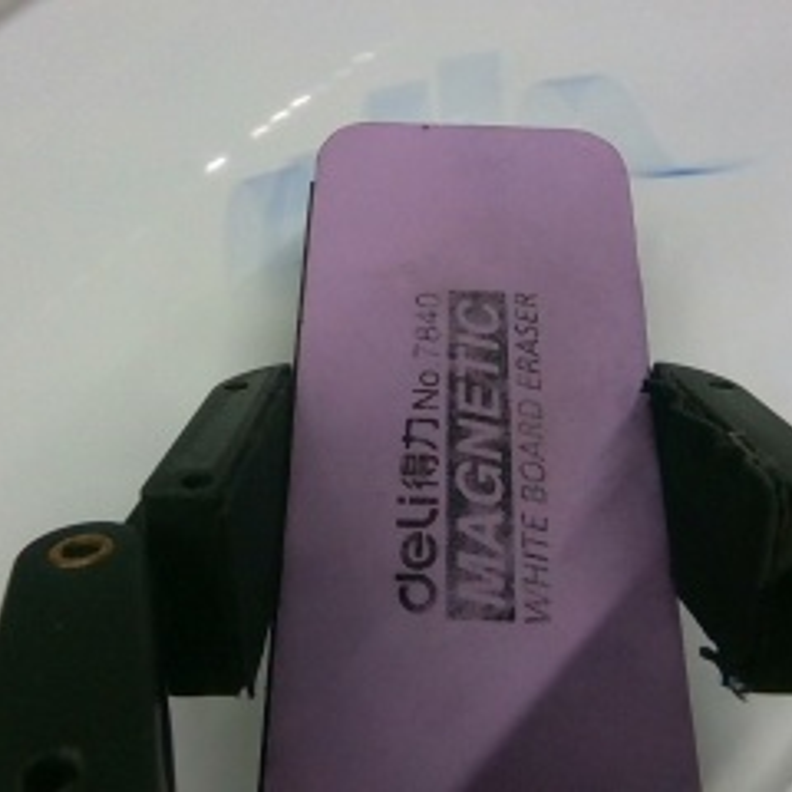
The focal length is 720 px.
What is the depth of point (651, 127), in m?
0.154
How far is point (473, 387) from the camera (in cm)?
9.0
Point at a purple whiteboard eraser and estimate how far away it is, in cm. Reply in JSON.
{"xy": [476, 655], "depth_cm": 7.7}
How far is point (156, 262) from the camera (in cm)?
15.3
